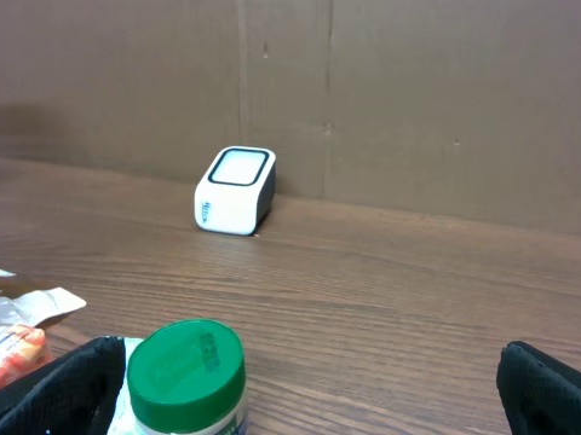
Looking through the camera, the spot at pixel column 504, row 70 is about 490mm away.
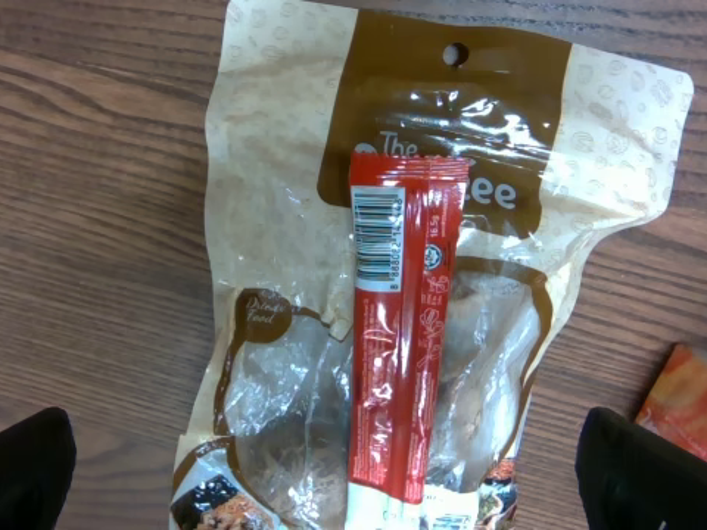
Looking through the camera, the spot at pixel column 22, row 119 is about 172mm away.
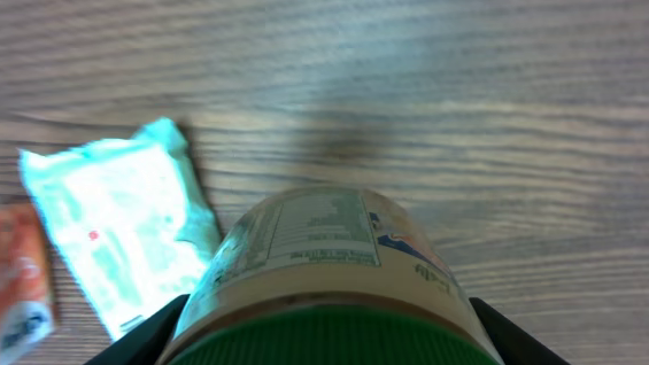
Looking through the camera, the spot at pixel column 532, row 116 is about 187mm away.
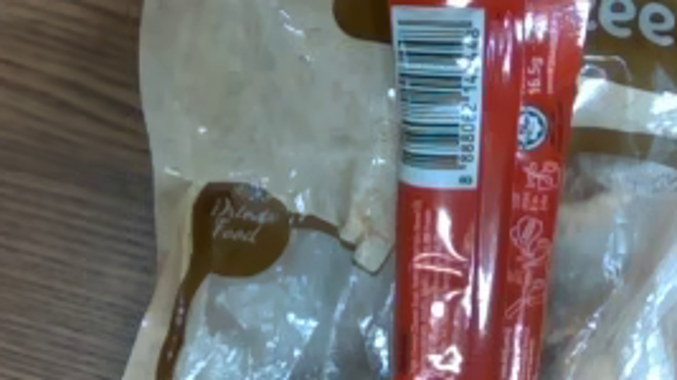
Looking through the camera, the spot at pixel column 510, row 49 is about 139mm away.
